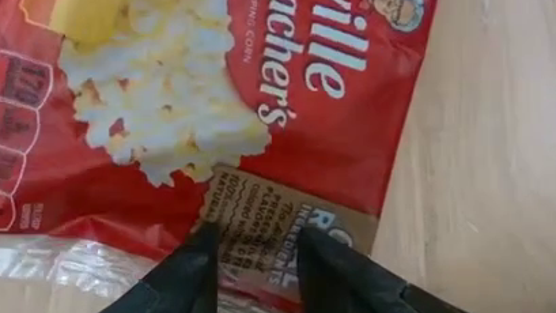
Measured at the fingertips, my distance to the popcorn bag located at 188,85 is 4 cm.
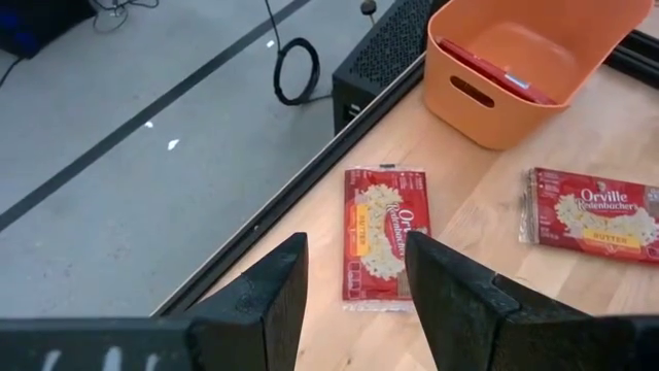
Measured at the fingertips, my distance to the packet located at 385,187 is 31 cm.
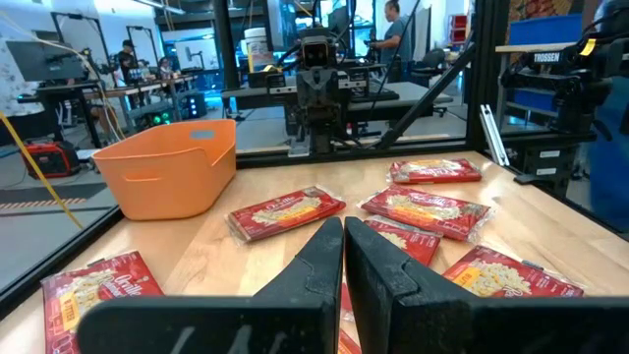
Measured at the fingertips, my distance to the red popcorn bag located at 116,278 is 37 cm.
